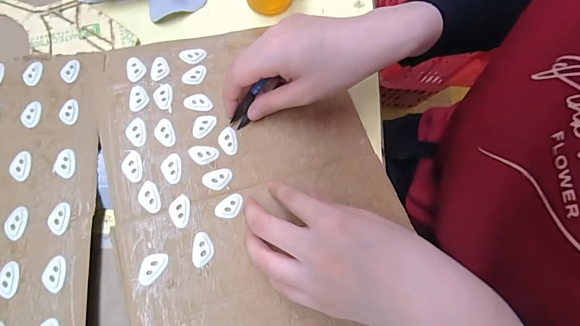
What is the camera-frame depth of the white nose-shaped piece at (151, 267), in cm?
25.7
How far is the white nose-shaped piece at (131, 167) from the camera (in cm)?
28.3
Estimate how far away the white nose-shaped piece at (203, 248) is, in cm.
26.7
